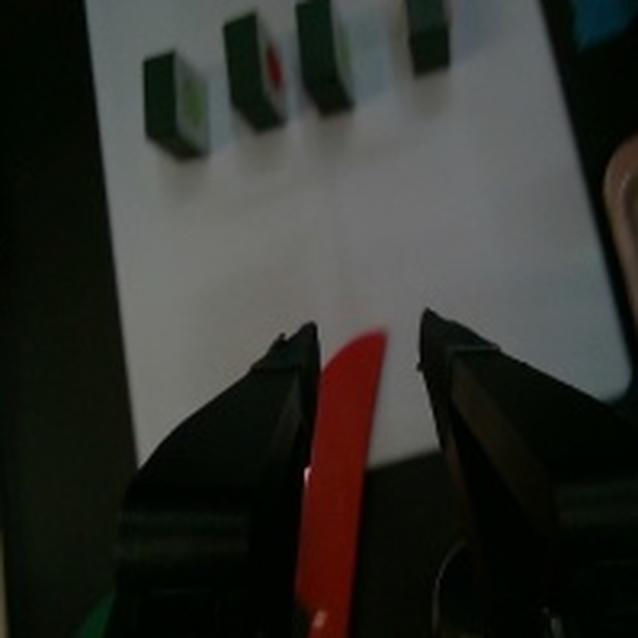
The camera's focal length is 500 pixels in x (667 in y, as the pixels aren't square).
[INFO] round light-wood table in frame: no
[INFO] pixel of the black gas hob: not found
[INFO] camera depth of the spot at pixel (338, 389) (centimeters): 27.4
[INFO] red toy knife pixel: (335, 517)
